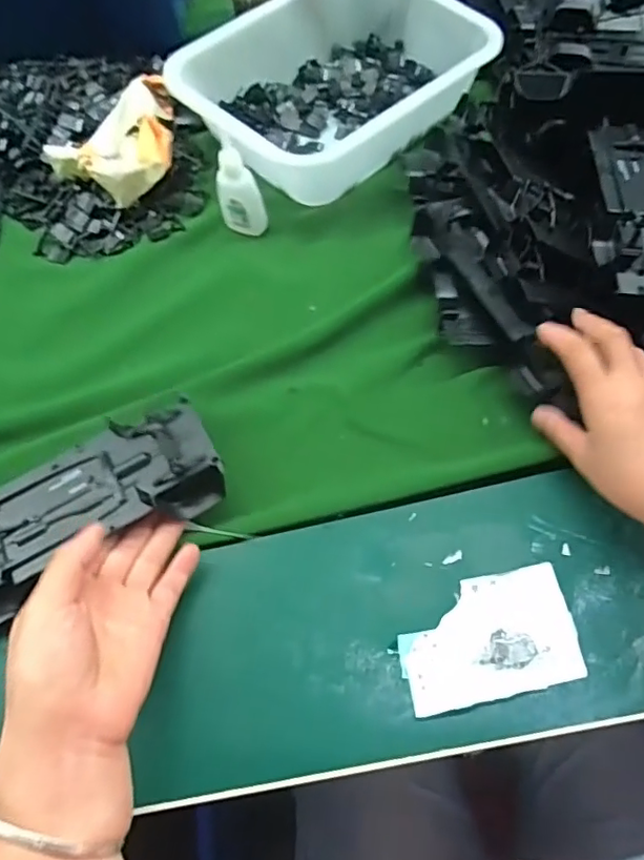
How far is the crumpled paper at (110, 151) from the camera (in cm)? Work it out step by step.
Edges: (55, 174), (167, 90)
Actual size ≈ 11.3 cm
Apparent size = √((167 − 55)² + (174 − 90)²) = 140 px
Focal length ≈ 590 px
Distance from the camera = focal length × actual size ÷ apparent size = 590 × 11.3 ÷ 140 = 47.6 cm
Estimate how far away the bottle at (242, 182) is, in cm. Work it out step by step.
Edges: (222, 139), (251, 236)
Actual size ≈ 7.8 cm
Apparent size = √((251 − 222)² + (236 − 139)²) = 101 px
Distance from the camera = focal length × actual size ÷ apparent size = 590 × 7.8 ÷ 101 = 45.6 cm
